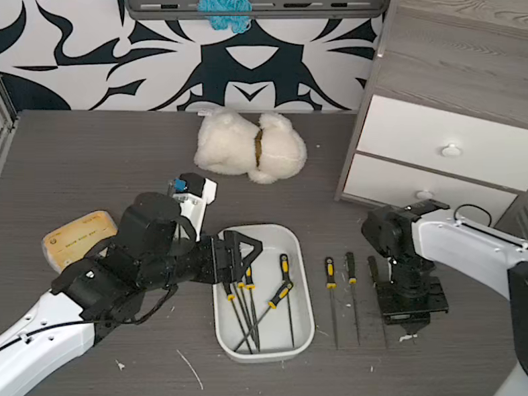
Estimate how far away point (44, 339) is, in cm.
49.5
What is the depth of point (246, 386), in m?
0.83
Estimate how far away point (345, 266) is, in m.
0.96
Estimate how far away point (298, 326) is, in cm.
89.7
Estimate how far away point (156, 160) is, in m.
1.11
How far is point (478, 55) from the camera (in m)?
0.89
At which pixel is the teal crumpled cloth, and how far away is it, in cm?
(223, 8), 92.5 cm
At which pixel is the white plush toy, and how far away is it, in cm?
(269, 150), 105.0 cm
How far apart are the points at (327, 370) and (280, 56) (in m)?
0.66
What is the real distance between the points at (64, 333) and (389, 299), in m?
0.52
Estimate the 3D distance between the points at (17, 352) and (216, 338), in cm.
40.0
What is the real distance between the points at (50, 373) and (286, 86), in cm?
86.6
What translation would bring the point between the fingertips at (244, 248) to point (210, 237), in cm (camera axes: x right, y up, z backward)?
-4.6, 3.0, 9.9
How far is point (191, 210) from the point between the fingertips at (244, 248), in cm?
11.5
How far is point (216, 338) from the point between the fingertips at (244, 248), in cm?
17.6
